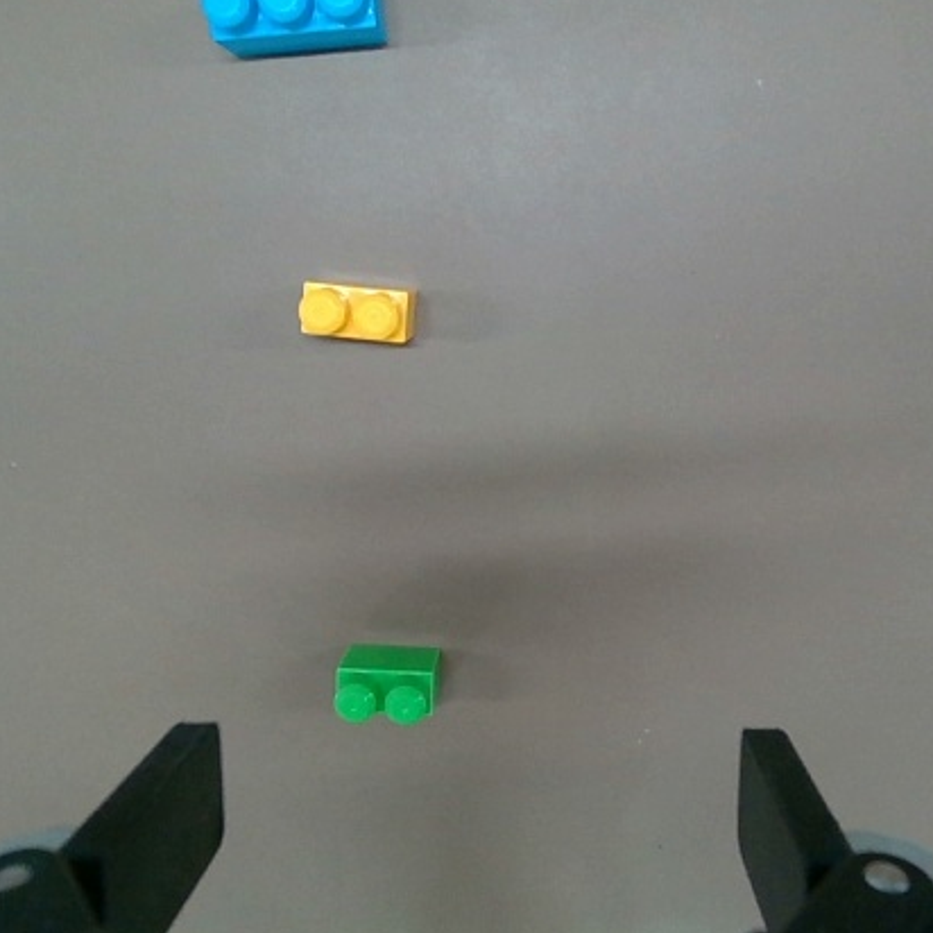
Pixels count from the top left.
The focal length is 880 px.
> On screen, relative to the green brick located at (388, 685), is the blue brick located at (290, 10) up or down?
Up
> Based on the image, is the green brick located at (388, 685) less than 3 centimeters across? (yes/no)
No
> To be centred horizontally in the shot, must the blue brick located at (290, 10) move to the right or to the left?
Right
